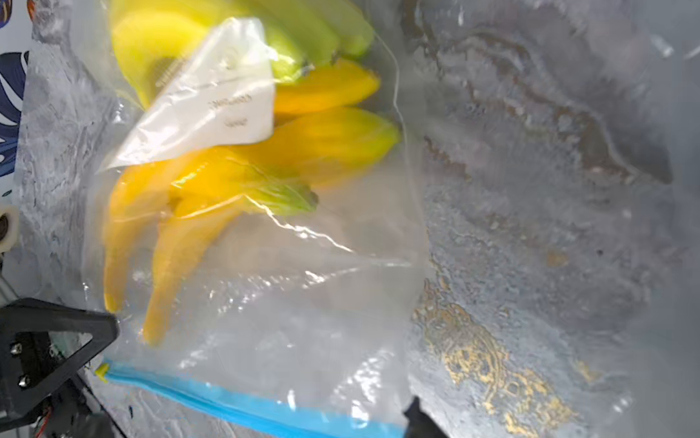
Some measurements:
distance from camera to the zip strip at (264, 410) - 10.6 in
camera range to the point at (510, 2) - 7.9 in
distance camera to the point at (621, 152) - 7.1 in
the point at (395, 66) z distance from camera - 9.1 in
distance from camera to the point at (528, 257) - 7.7 in
